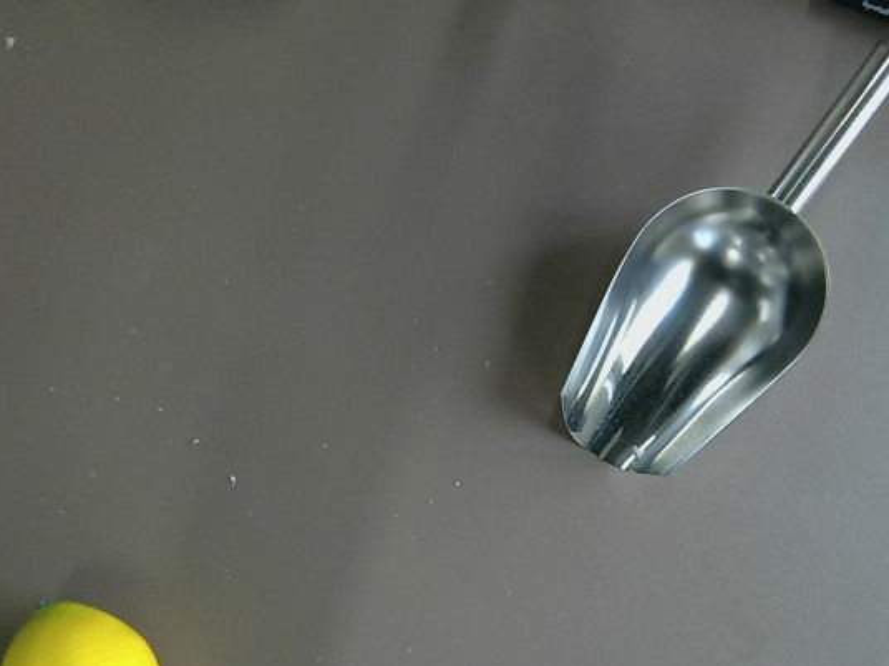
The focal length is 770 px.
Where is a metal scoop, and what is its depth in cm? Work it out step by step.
Pixel: (697, 330)
Endpoints: (665, 205), (826, 290)
Span in the image = √((826 - 665)² + (290 - 205)²) = 182 px
Actual span ≈ 8.6 cm
Distance from the camera = focal length × actual span / span in the image = 770 × 8.6 / 182 = 36.4 cm
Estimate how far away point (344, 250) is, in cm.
39.8
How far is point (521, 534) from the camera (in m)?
0.394
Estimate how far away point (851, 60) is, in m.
0.415
